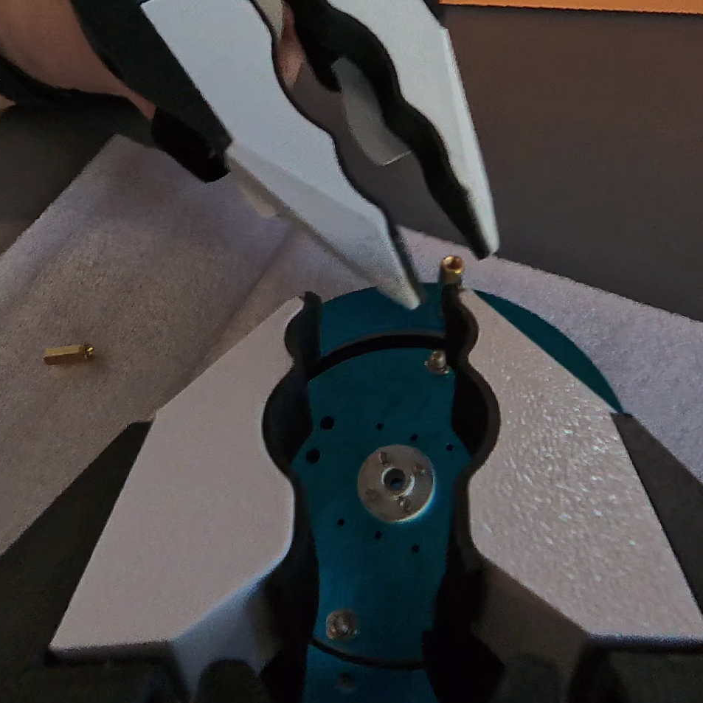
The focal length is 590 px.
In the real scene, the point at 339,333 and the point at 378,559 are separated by 6.7 cm, point to point.
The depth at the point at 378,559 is 14.6 cm.
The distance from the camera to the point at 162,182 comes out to 26.0 cm.
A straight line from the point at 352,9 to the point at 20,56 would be 15.2 cm long.
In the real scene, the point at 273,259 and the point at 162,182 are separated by 6.9 cm, point to point.
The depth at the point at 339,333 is 17.9 cm.
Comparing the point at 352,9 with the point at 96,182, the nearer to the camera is the point at 352,9.
